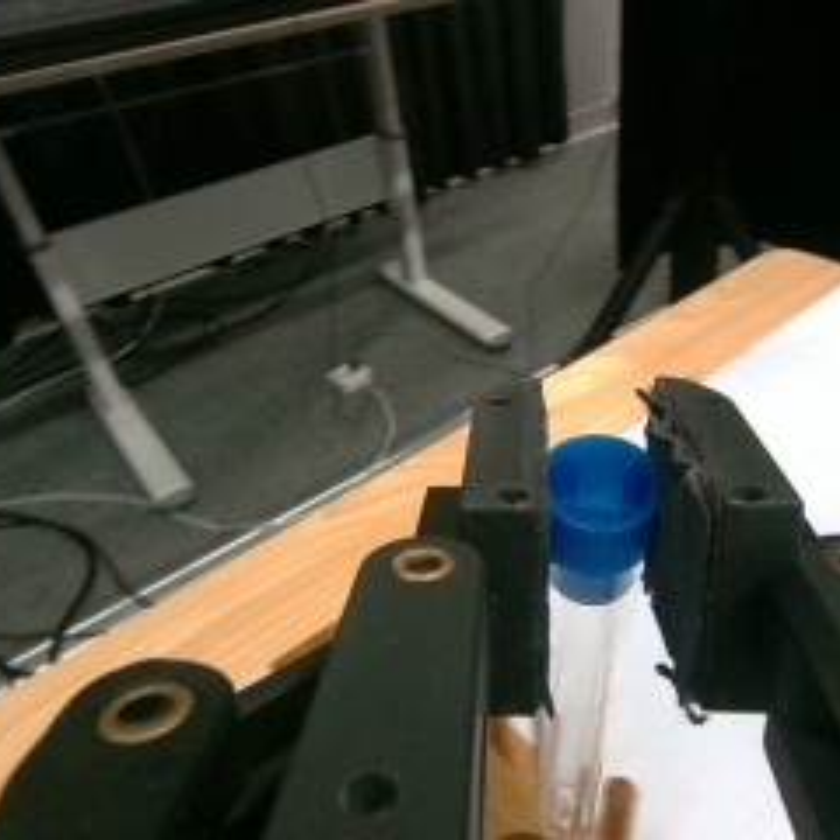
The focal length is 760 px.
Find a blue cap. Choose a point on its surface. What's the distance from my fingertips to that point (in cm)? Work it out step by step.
Where the fingertips would meet: at (594, 465), depth: about 11.2 cm
Blue cap: at (600, 470), depth: about 9.6 cm
Forward = object depth - fingertip depth = 9.6 - 11.2 = -1.6 cm
Right of the fingertips: about -0.1 cm
Down from the fingertips: about 0.0 cm
Total distance = sqrt(forward^2 + right^2 + down^2) = sqrt((-1.6)^2 + (-0.1)^2 + 0.0^2) = 1.6 cm
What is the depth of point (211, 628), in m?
0.389
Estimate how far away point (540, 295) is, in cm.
186.9
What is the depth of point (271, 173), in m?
1.570
